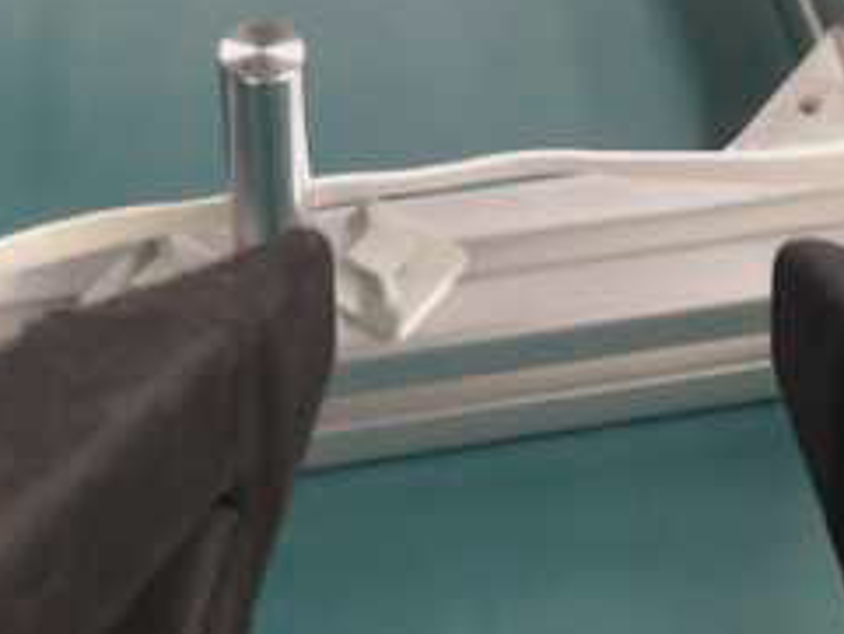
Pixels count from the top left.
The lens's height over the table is 29.9cm.
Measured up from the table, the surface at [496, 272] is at 2.5cm.
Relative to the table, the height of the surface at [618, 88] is 0.0cm.
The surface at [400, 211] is 3.2cm above the table.
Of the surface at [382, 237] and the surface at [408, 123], the surface at [382, 237] is higher.
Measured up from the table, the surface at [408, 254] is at 3.3cm.
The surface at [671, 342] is 1.9cm above the table.
